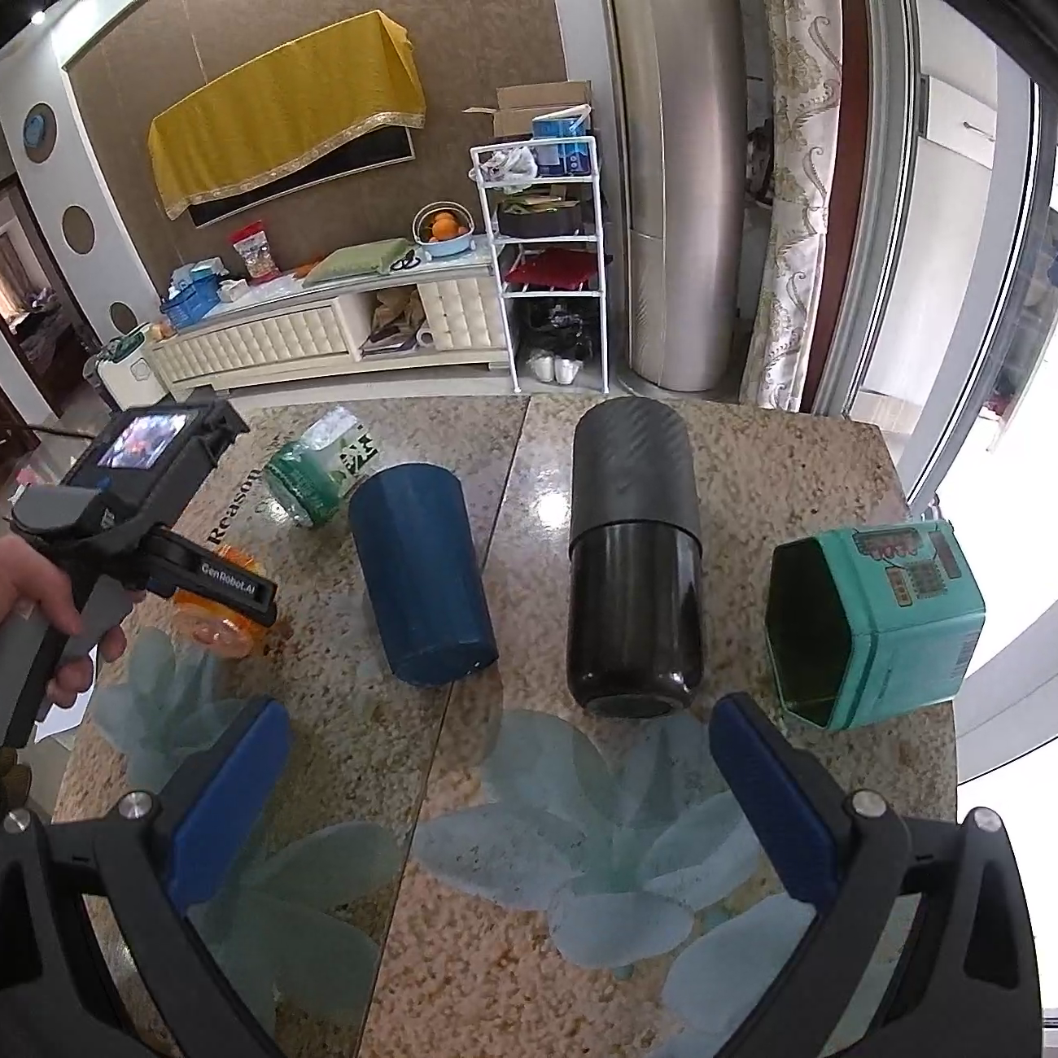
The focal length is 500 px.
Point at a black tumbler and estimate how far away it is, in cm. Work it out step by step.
Pixel: (636, 534)
Edges: (570, 557), (701, 557)
Size in pixels = 701 - 570 = 131 px
True size: about 6.6 cm
Distance = focal length * true size / size in pixels = 500 * 6.6 / 131 = 25.2 cm
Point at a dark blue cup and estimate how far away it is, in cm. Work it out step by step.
Pixel: (409, 523)
Edges: (367, 586), (476, 562)
Size in pixels = sqrt((476 - 367)^2 + (586 - 562)^2) = 112 px
True size: about 6.1 cm
Distance = focal length * true size / size in pixels = 500 * 6.1 / 112 = 27.2 cm
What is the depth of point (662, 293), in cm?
122.4
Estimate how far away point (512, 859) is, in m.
0.22
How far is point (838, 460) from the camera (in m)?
0.33
